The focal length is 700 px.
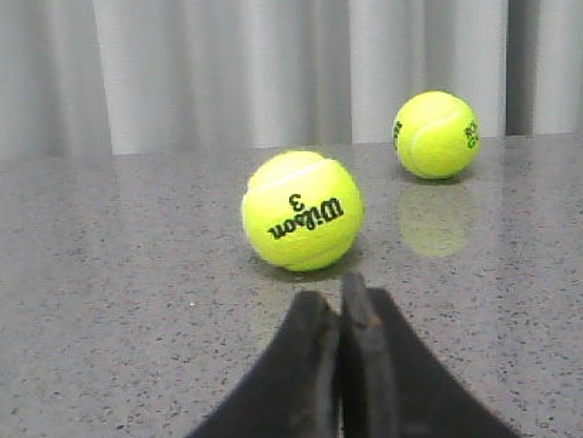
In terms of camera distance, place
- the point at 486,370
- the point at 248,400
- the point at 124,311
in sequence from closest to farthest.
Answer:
the point at 248,400 → the point at 486,370 → the point at 124,311

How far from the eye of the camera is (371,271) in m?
0.395

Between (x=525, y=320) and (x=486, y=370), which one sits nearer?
(x=486, y=370)

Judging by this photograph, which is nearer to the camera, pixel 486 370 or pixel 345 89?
pixel 486 370

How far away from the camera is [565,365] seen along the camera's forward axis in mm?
294

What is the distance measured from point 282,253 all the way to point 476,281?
0.346ft

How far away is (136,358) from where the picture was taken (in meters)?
0.328

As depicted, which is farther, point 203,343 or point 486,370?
point 203,343

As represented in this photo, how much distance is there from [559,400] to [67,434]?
0.624 ft

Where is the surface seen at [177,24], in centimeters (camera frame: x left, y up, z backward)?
(10.7, 18.3, -65.8)

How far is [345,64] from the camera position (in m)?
0.656

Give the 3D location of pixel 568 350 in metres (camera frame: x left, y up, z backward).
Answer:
(-0.121, -0.058, -0.305)

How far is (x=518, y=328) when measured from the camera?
325mm

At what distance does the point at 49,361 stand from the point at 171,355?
0.184 ft

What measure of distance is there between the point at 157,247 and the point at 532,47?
0.405 m

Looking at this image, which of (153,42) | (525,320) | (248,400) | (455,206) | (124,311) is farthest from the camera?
(153,42)

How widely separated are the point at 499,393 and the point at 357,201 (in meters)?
0.141

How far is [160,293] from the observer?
39.1cm

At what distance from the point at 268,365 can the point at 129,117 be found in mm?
607

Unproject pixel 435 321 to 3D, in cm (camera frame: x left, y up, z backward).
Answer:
(-6.9, -4.9, -33.7)

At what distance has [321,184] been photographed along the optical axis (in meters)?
0.373

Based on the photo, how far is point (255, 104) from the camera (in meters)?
0.660

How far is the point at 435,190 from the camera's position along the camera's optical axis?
0.519 metres
